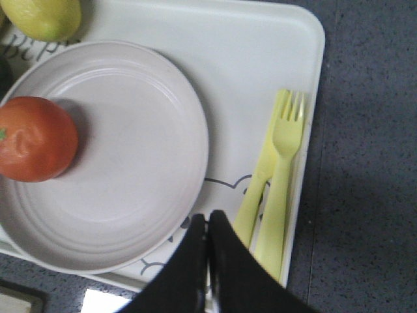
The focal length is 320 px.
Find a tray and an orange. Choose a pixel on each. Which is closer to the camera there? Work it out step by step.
Tray: pixel (235, 59), depth ≈ 29.8 cm
Orange: pixel (36, 138), depth ≈ 24.5 cm
Comparison: 24.5 < 29.8
Closer to the camera: orange
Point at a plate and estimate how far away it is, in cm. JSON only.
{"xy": [124, 163], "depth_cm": 28.9}
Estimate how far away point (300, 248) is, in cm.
25.5
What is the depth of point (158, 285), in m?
0.071
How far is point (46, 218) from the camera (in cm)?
28.7
